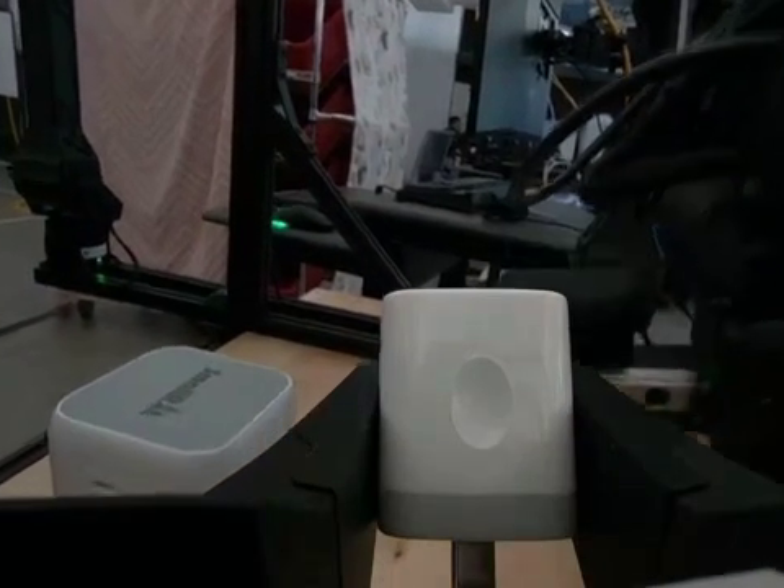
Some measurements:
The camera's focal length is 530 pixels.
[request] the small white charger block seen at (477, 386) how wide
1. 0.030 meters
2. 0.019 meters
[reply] 1
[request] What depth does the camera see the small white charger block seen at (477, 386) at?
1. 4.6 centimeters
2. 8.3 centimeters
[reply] 2
